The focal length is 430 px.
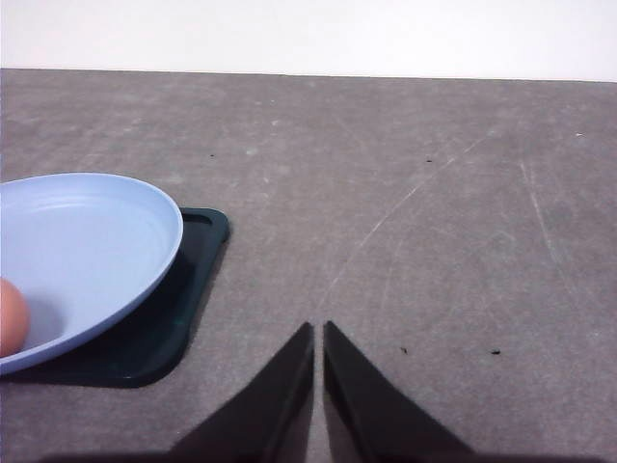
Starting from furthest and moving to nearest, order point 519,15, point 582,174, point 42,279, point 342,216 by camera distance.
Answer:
point 519,15
point 582,174
point 342,216
point 42,279

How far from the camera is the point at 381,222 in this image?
14.18 inches

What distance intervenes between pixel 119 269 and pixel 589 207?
0.385m

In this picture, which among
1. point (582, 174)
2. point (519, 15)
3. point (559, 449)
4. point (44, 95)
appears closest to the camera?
point (559, 449)

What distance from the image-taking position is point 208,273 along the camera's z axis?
0.977 feet

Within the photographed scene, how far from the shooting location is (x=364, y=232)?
0.347 m

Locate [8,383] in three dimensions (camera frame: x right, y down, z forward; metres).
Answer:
(-0.165, 0.082, 0.232)

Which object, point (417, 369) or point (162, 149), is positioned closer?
point (417, 369)

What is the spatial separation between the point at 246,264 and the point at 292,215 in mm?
71

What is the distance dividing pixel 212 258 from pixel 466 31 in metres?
0.539

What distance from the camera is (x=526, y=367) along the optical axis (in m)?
0.246

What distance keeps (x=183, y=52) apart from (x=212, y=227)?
44.5cm

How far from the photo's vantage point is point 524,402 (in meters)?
0.228

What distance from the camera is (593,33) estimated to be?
63.3 cm

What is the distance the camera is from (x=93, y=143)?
1.543 feet

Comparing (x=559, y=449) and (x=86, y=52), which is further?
(x=86, y=52)

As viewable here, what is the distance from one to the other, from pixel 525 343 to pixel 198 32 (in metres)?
0.613

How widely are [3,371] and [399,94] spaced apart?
55.2 centimetres

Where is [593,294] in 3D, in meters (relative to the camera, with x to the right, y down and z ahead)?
(0.186, 0.043, 0.295)

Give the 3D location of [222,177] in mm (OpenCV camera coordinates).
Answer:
(-90, -50, 415)

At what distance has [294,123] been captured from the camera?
1.721 ft

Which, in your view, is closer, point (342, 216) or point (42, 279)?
point (42, 279)

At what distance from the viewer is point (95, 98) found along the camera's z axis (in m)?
0.578
